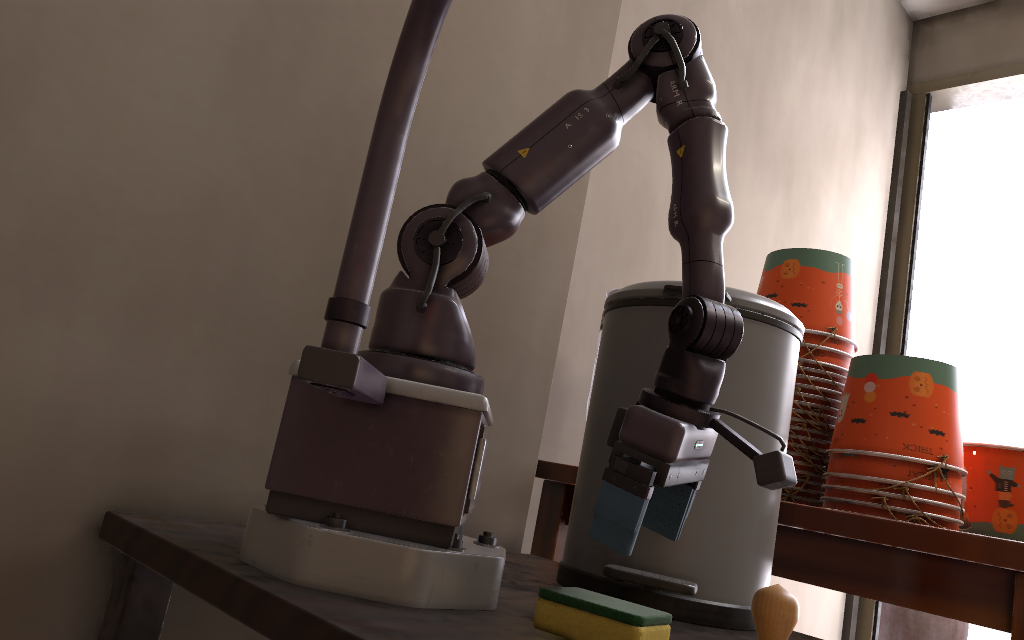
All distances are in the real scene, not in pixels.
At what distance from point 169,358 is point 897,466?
934mm

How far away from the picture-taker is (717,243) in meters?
0.70

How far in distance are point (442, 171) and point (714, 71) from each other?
1360mm

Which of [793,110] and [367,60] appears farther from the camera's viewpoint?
[793,110]

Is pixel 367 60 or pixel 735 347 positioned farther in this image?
pixel 367 60

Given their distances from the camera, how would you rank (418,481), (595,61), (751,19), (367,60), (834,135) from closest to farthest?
(418,481) < (367,60) < (595,61) < (751,19) < (834,135)

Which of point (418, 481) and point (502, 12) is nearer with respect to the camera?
point (418, 481)

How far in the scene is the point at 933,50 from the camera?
322.2 centimetres

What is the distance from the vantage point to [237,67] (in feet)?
3.11

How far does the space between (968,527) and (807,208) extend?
161.7cm

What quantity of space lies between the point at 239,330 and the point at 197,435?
13.0 cm

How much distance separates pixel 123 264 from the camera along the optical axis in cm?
85.8

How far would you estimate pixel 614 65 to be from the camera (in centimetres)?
193.3

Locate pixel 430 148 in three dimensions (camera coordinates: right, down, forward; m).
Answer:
(-0.117, -0.247, 1.151)

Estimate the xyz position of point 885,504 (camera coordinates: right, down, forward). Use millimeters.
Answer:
(497, 246, 1063)

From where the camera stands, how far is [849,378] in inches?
46.52

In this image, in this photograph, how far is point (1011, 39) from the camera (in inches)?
118.84

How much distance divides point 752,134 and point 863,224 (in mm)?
836

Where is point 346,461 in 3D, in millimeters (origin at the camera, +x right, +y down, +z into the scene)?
(-136, 116, 656)

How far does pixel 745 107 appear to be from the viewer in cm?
236.5

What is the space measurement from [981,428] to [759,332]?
14.786 feet

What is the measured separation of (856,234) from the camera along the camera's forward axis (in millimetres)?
2914

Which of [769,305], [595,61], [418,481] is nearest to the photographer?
[418,481]
